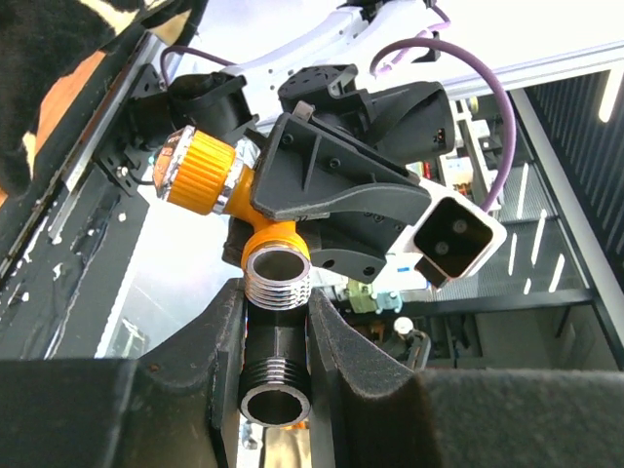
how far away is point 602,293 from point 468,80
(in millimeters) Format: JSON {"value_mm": 3995}
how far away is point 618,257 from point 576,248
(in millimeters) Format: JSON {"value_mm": 330}
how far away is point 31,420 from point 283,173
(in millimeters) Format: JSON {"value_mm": 180}
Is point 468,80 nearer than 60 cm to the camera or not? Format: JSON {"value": false}
